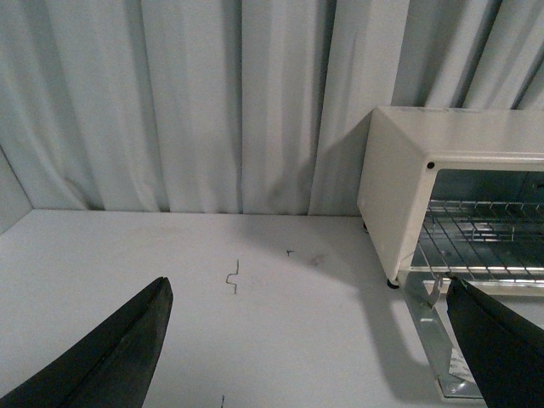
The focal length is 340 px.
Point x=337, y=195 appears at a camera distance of 23.3 inches.
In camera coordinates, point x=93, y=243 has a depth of 21.2 inches.
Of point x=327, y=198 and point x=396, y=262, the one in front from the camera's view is point x=396, y=262.
